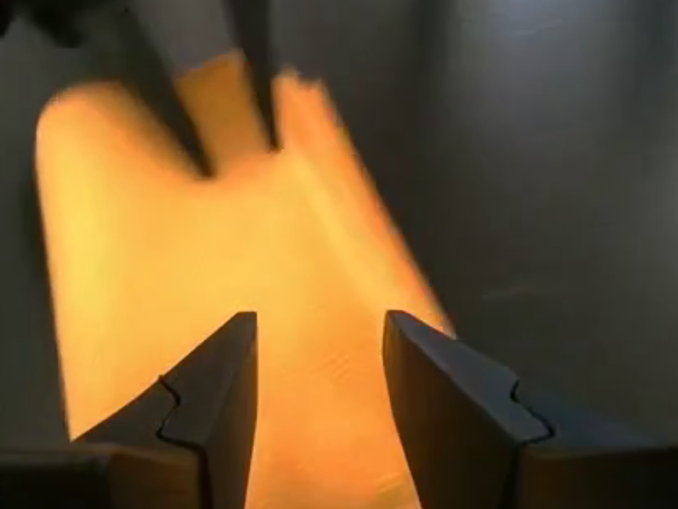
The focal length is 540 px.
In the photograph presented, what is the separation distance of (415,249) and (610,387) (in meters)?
0.07

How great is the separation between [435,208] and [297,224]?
54 mm

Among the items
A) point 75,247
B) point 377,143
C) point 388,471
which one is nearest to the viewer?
point 388,471

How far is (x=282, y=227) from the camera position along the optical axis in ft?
0.55

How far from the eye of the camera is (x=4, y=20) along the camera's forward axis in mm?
180

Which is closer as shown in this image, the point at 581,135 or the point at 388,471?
the point at 388,471

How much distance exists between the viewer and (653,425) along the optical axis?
0.517 ft

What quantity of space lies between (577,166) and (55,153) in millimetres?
190

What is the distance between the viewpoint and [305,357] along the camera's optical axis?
0.487 feet

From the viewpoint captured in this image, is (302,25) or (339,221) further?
(302,25)

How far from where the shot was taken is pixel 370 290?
162mm

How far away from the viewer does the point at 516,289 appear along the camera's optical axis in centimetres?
17.9

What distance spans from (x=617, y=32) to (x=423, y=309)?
0.577 feet

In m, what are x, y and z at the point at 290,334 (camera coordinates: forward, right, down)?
(0.152, -0.014, 0.022)

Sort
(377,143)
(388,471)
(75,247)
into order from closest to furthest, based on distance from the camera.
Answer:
1. (388,471)
2. (75,247)
3. (377,143)

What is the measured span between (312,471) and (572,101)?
182mm

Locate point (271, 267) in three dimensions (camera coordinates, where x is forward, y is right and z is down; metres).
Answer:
(0.162, -0.021, 0.004)

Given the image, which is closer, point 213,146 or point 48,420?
point 48,420

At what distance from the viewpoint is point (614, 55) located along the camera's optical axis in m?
0.25

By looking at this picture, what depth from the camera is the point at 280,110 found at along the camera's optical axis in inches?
7.78

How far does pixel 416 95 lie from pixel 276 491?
165mm

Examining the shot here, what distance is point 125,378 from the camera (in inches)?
5.63

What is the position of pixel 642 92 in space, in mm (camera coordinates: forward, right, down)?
(235, 124, -67)
